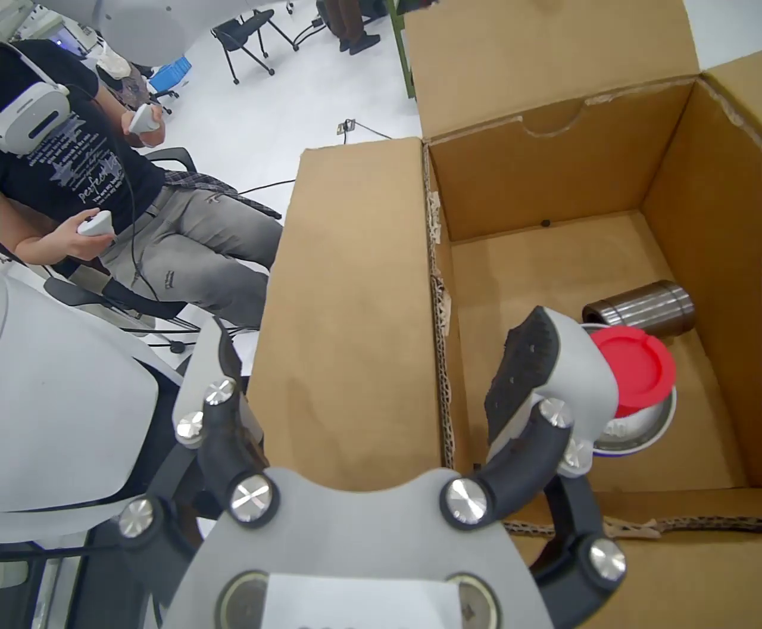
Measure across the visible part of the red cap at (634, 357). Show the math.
Actual span ≈ 2.9 cm
Endpoints: (625, 326), (650, 406)
Span in pixels = √((650 − 625)² + (406 − 326)²) = 84 px
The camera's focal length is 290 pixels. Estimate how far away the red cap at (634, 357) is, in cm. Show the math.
Distance = focal length × actual span ÷ span in pixels = 290 × 2.9 ÷ 84 = 10.0 cm
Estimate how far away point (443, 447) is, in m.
0.15
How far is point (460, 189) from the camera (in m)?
0.30
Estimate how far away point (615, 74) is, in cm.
20.1
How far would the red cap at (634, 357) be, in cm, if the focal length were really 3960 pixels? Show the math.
Distance = focal length × actual span ÷ span in pixels = 3960 × 2.9 ÷ 84 = 136.7 cm
